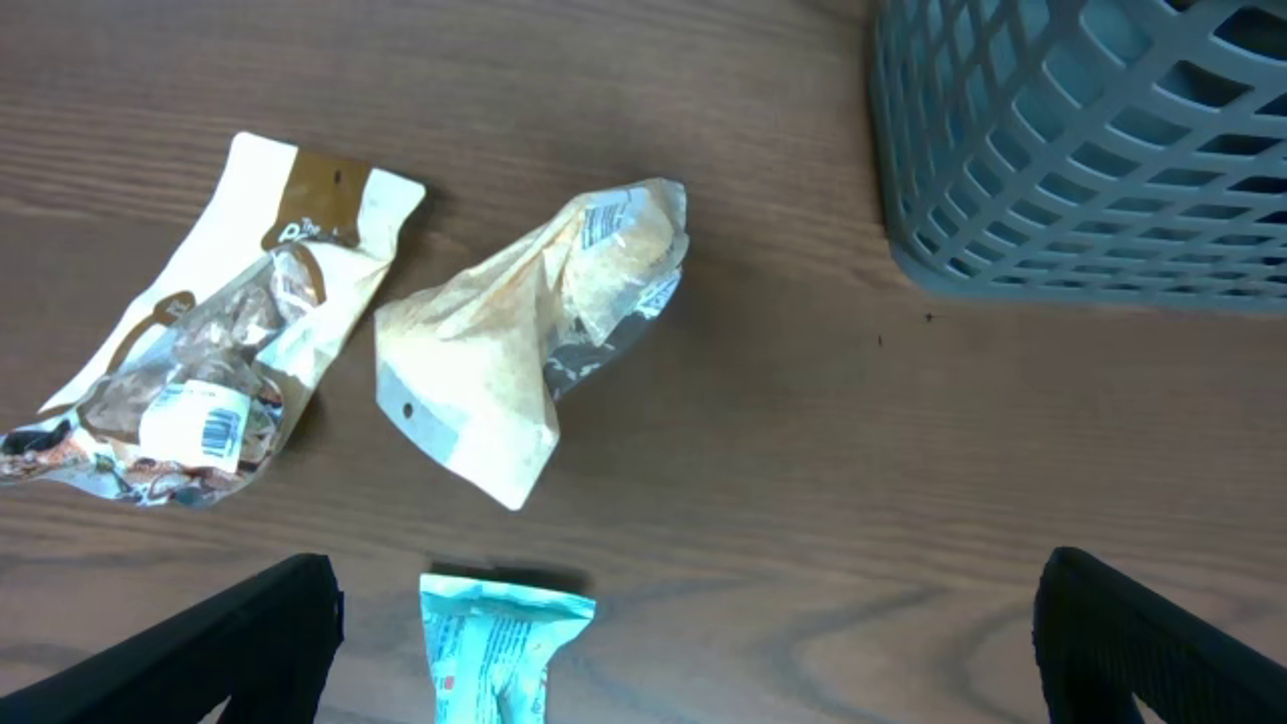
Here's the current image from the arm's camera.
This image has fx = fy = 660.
- width across the small white label at (194, 419): 5 centimeters
- the small white label at (194, 419) camera depth: 30 centimeters
